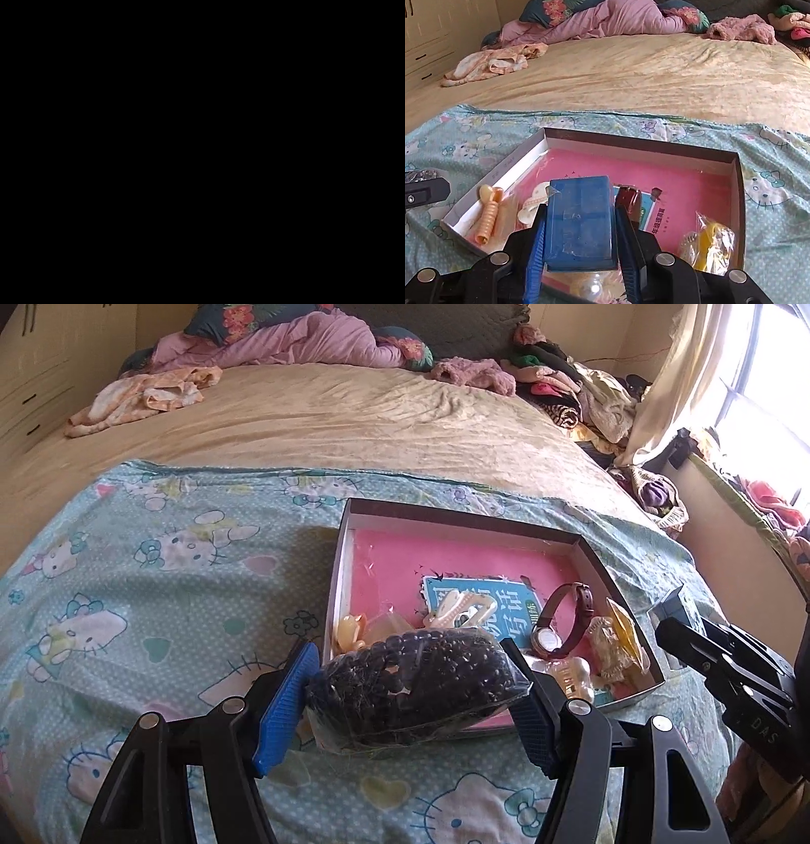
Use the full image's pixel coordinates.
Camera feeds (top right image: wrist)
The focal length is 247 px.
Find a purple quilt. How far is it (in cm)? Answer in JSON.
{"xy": [607, 16], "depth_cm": 131.0}
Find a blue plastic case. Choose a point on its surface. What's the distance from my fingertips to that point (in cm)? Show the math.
Where the fingertips would meet: pixel (583, 218), depth ≈ 12.9 cm
Blue plastic case: pixel (579, 223), depth ≈ 10.0 cm
Ahead = object depth − fingertip depth = 10.0 − 12.9 = -2.9 cm
Right of the fingertips ≈ -0.2 cm
Down from the fingertips ≈ -0.7 cm
Distance = √(ahead² + right² + down²) = √((-2.9)² + (-0.2)² + (-0.7)²) = 3.0 cm
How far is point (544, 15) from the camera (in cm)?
125.5
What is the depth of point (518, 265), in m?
0.075
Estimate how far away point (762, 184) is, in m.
0.259
